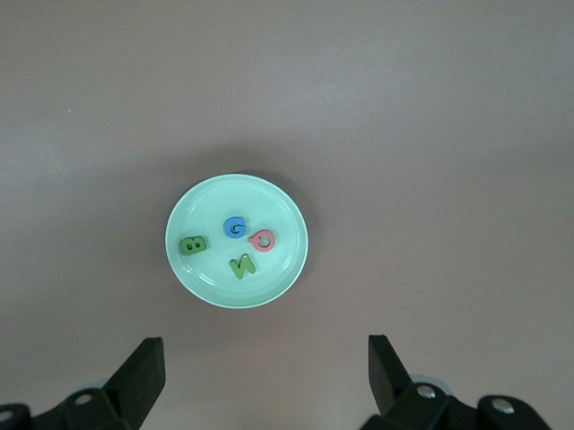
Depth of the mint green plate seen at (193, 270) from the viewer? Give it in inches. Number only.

20.1

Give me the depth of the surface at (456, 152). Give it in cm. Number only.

49.1

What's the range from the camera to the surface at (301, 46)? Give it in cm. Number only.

44.9

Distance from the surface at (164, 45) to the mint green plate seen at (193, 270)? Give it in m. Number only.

0.308

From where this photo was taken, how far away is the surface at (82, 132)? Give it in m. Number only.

0.465

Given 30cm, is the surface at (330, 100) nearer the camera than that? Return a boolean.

False

